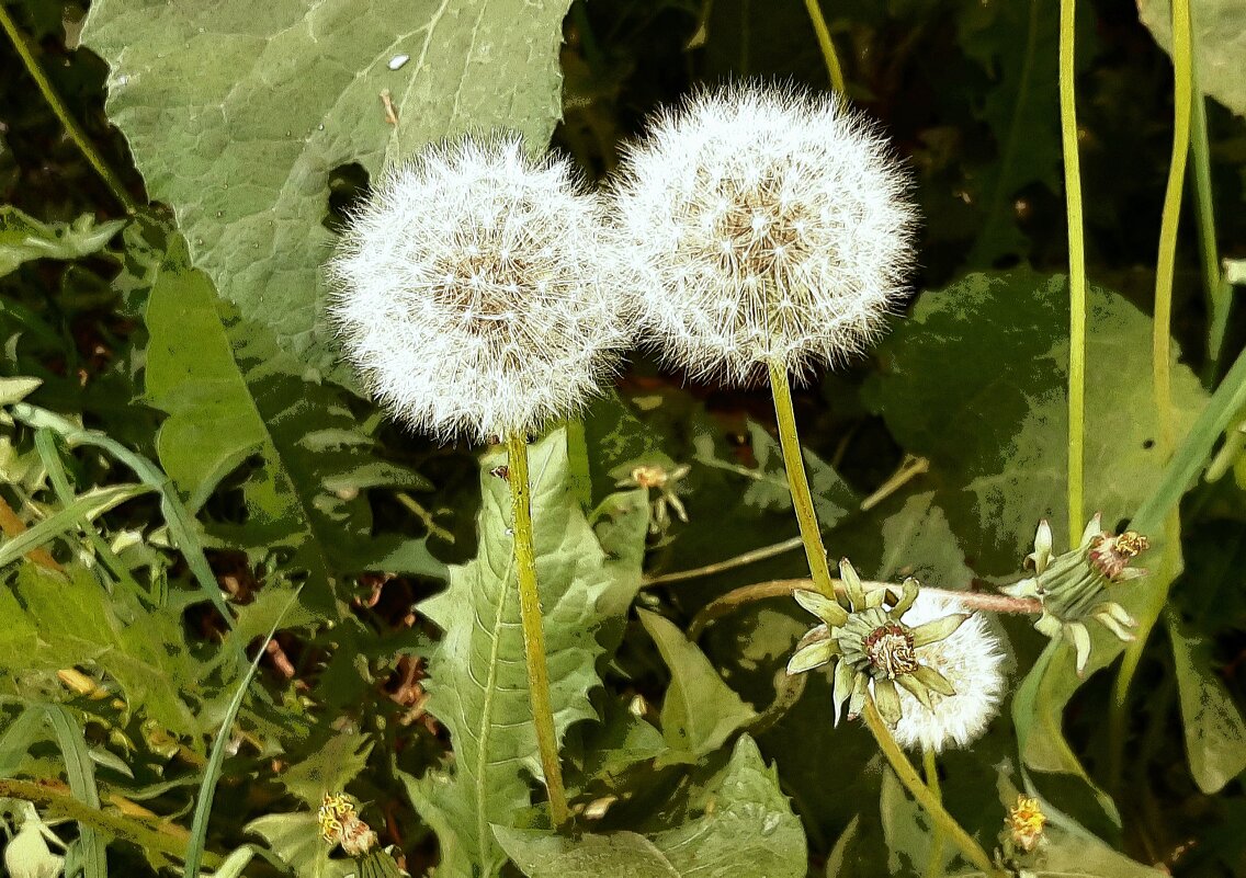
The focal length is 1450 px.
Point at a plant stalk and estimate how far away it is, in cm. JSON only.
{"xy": [532, 627], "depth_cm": 20.9}
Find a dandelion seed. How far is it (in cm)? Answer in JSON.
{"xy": [477, 291], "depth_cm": 21.3}
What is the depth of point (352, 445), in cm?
29.0
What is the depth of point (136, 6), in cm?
24.7
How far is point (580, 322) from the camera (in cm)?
22.2
